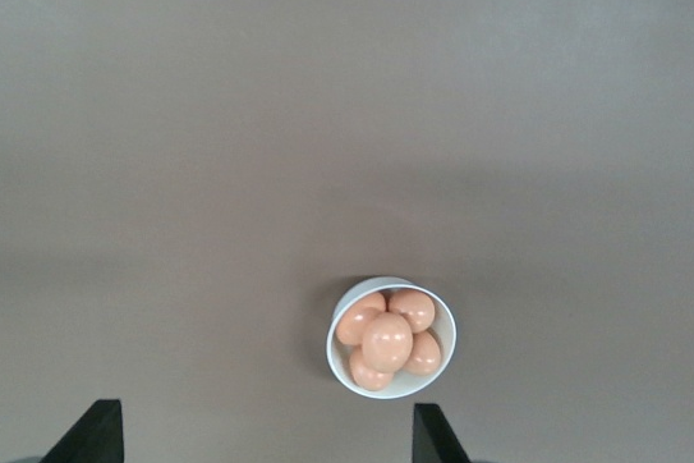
Prompt: Find the left/right offset of the white bowl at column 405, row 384 relative to the tips of the gripper. In centimetres, please. Round it.
Response: 11 cm right

Prompt: Find the left/right offset of the light orange-brown egg at column 413, row 305 relative to the tips of the gripper. In centimetres, please. Round it.
Response: 11 cm right

Prompt: How far away along the pointing direction is the light orange-brown egg at column 413, row 305 from the gripper fingertips, in centimetres? Round it.
Response: 28 cm

Prompt: What is the projected distance from the fingertips to the white bowl along the approach direction, in centimetres? Round it.
Response: 30 cm

